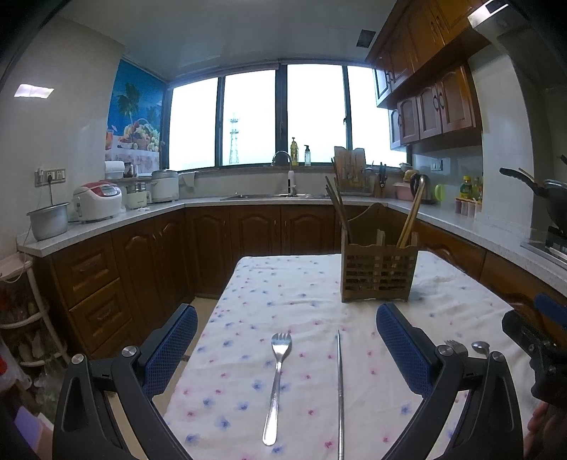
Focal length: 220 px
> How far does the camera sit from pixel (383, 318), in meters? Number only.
0.100
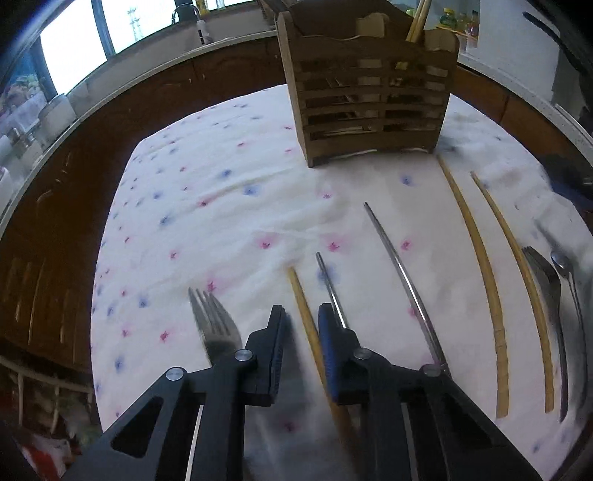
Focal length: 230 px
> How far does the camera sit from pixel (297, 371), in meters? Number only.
0.100
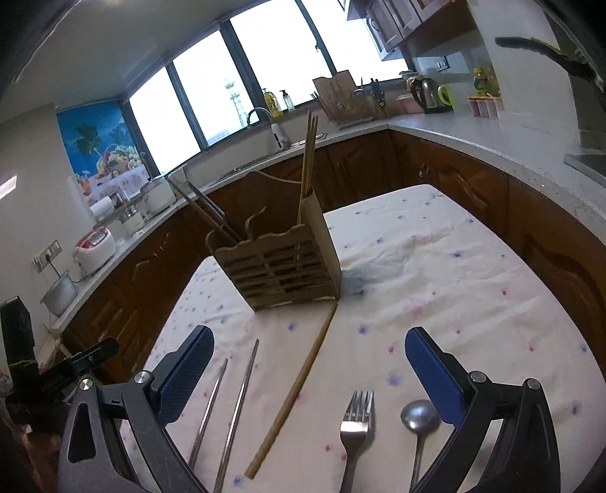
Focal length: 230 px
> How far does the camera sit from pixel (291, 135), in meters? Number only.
1.597
